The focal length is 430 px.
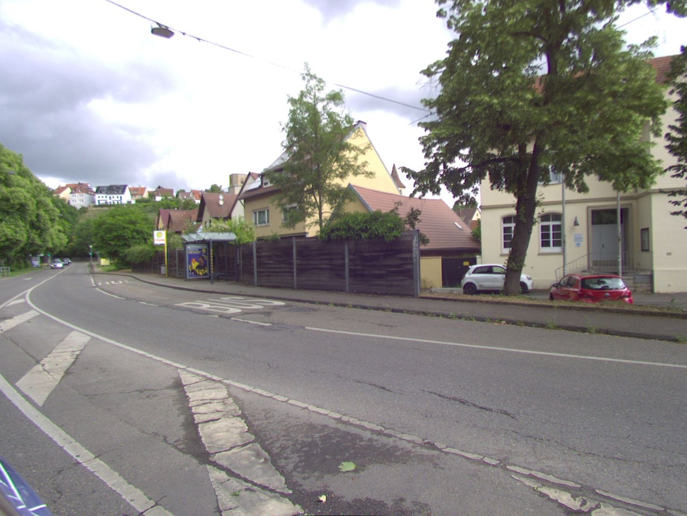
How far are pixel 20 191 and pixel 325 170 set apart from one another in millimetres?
48578

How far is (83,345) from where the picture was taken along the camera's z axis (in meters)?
8.00

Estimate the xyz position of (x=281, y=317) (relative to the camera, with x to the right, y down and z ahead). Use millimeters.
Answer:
(-1624, 1524, 11327)

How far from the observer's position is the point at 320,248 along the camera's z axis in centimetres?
1647

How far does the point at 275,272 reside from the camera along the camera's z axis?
1855 centimetres

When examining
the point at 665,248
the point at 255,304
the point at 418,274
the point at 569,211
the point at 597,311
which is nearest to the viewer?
the point at 597,311

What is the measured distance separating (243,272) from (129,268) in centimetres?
3387

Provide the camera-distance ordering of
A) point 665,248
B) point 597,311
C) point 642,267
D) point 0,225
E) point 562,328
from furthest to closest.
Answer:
1. point 0,225
2. point 642,267
3. point 665,248
4. point 597,311
5. point 562,328

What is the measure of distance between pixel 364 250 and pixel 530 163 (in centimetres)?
620

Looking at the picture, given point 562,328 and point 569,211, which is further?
point 569,211

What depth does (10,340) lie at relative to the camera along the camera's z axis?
27.7ft

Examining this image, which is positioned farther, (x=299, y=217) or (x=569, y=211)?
(x=569, y=211)

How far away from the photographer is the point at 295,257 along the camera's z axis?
17544 mm

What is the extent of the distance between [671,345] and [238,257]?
1993 centimetres

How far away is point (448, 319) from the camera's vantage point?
9853mm

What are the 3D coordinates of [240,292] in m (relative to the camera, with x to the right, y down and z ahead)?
(-4.14, 1.33, 17.18)

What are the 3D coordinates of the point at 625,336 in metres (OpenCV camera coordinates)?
(4.92, 1.33, 7.50)

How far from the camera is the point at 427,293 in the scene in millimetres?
13851

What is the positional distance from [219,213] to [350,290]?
147ft

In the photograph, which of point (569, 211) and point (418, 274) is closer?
point (418, 274)

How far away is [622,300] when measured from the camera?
11.2m

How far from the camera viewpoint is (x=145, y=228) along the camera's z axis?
48.7 m

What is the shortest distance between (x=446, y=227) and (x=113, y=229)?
120 ft
